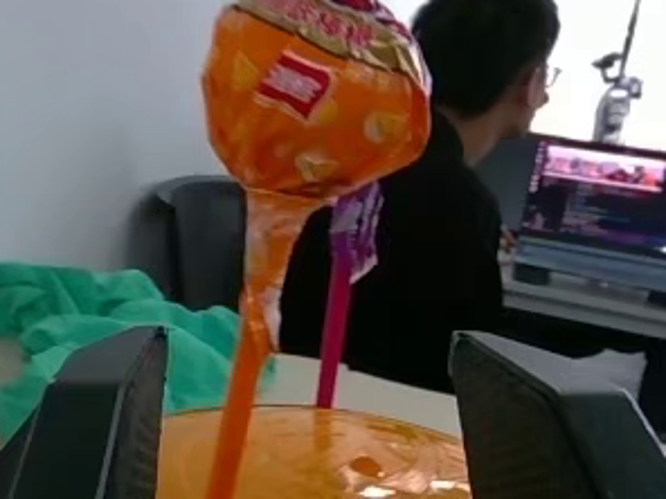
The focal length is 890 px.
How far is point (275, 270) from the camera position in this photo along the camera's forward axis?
10.8 centimetres

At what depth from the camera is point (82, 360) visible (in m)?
0.089

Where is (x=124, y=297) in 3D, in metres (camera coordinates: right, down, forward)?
(-0.200, 0.047, 0.841)

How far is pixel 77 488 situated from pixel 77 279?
0.817 m

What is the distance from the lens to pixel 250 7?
11.9 centimetres

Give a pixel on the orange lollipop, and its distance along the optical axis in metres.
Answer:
(313, 88), 0.111 metres

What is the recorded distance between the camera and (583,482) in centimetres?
6.9

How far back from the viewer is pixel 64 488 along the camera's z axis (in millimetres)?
65

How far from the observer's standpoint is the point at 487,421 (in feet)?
0.322

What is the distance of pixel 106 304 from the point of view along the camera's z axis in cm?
83.8

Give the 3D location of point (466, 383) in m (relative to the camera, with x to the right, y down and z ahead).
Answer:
(0.016, 0.016, 0.109)

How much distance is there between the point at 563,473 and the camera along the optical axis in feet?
0.239

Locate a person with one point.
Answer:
(462, 212)
